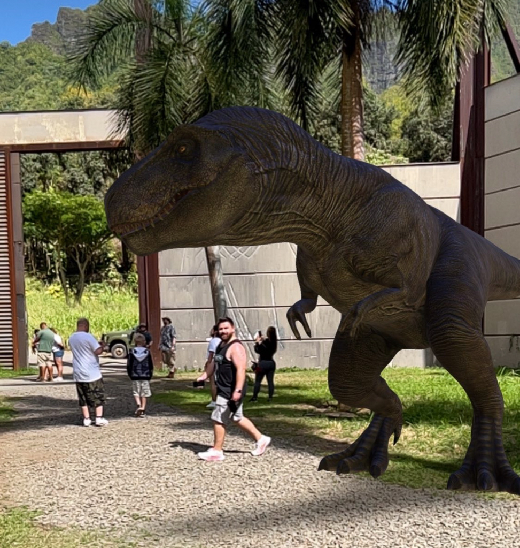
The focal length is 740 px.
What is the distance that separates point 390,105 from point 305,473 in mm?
34839

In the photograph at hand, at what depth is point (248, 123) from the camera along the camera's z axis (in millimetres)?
2289

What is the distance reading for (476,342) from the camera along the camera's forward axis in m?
2.76

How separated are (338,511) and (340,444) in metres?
2.21

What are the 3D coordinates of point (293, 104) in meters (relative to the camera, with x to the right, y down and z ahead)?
(0.51, -2.61, 11.43)

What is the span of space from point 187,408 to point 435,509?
236 inches

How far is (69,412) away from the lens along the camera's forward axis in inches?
468

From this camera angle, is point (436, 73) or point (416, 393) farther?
point (416, 393)

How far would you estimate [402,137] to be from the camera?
35906 millimetres

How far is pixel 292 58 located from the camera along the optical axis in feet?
35.7

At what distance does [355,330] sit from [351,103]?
27.6ft

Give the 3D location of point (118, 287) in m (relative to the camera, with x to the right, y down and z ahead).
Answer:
(-7.39, 0.69, 38.75)

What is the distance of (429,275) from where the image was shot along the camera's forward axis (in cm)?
279

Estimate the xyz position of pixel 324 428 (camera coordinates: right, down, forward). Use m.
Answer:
(0.83, 2.00, 9.62)

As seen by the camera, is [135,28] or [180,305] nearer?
[135,28]

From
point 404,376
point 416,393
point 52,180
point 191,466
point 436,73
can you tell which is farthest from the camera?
point 52,180

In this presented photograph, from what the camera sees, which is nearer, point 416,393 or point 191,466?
point 191,466

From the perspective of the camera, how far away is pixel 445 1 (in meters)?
9.22

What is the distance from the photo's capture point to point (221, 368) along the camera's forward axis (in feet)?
25.6

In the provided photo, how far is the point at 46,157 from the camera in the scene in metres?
41.3

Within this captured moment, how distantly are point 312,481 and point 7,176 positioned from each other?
13382mm

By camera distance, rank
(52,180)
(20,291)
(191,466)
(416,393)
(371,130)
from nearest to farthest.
(191,466) < (416,393) < (20,291) < (371,130) < (52,180)

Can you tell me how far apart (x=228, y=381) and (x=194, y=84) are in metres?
6.48
